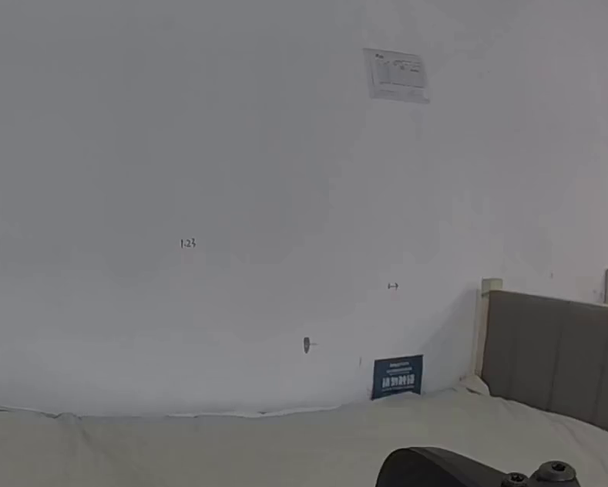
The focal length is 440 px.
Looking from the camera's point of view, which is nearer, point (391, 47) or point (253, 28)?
point (253, 28)

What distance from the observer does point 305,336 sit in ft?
4.084

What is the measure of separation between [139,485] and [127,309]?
0.509 m

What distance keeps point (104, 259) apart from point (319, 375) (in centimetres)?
69.2

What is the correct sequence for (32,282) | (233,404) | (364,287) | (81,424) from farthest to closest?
1. (364,287)
2. (233,404)
3. (32,282)
4. (81,424)

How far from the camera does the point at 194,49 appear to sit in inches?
44.89

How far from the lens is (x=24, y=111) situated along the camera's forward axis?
0.980 meters

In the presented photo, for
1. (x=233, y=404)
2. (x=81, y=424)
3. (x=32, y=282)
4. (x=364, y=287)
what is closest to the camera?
(x=81, y=424)

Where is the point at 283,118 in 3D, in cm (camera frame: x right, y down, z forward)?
(-4.7, -34.9, 122.4)

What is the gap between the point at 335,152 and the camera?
4.186 ft

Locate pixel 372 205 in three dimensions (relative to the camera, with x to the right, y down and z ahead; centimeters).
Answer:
(20.6, -10.8, 131.4)

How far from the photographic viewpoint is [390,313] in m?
1.336

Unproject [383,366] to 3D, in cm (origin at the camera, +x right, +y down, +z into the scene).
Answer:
(25.7, 36.6, 132.9)

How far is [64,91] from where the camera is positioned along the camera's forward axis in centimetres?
101.8

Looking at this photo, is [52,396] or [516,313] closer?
[52,396]

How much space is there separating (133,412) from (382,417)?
675mm

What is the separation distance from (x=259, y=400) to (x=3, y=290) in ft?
2.553

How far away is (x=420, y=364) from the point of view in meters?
1.376

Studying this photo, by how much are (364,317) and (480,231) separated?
1.671 feet

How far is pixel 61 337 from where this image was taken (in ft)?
3.338

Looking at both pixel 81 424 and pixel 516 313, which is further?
pixel 516 313

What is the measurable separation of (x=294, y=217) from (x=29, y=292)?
75.7 centimetres

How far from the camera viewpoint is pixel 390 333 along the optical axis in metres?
1.337
